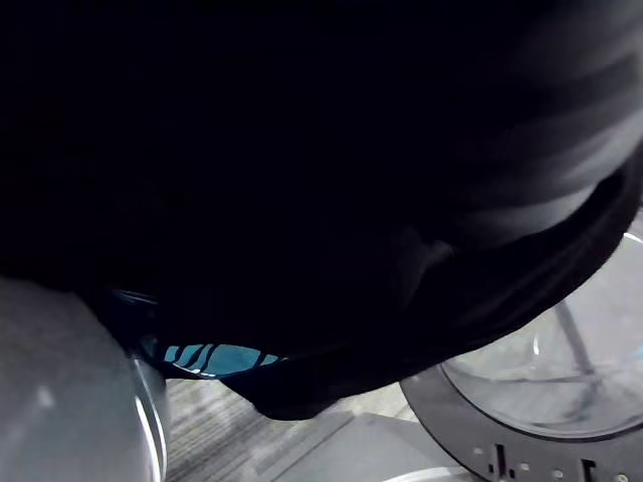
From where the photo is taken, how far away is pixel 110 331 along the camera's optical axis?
3.33 inches

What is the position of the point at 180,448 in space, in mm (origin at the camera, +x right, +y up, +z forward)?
(-277, -367, 565)

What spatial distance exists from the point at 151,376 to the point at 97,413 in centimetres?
1.6

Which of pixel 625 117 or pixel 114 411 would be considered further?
pixel 114 411

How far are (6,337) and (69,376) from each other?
0.02 m

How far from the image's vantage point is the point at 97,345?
0.08 m

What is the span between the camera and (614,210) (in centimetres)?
6.8

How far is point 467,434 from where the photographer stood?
0.30 m

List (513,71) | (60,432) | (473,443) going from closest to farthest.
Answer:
1. (513,71)
2. (60,432)
3. (473,443)

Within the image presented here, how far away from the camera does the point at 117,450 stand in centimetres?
7.4

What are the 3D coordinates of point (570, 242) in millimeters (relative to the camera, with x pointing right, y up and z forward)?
(57, 2, 72)

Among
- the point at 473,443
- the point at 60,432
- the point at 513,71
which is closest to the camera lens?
the point at 513,71

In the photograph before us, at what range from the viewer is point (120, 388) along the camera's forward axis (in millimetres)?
79

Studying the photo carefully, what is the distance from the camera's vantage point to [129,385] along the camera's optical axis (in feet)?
0.27

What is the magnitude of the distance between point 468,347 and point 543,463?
0.28 meters

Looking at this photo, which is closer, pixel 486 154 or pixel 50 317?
pixel 486 154

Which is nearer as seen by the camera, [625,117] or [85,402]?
[625,117]

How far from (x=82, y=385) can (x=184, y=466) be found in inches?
25.21

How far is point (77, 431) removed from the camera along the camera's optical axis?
0.225 ft

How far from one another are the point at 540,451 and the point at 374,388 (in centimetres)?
28.3

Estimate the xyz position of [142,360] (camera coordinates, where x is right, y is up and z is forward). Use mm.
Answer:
(-54, -32, 88)

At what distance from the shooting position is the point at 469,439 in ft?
0.98
